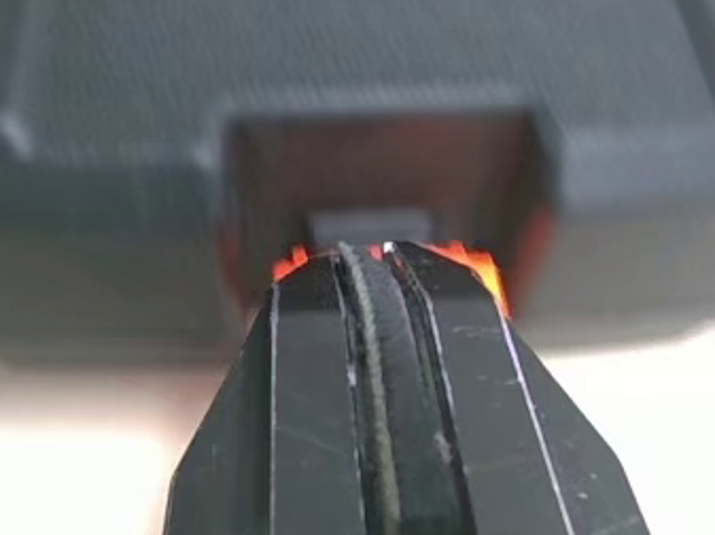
real distance the spot at pixel (236,234) to the spot at pixel (385,306)	0.024 meters
camera range to the spot at pixel (58,3)	0.092 meters
the spot at pixel (416,181) camera distance	0.094 meters
depth reading for the spot at pixel (162,147)	0.086 meters
the spot at pixel (342,245) distance from lens	0.089 meters
line length the spot at pixel (342,245) to the spot at pixel (565,444)	0.034 meters
the spot at pixel (162,147) ↔ the spot at pixel (58,3) distance	0.023 meters
depth reading for the spot at pixel (236,234)	0.092 meters
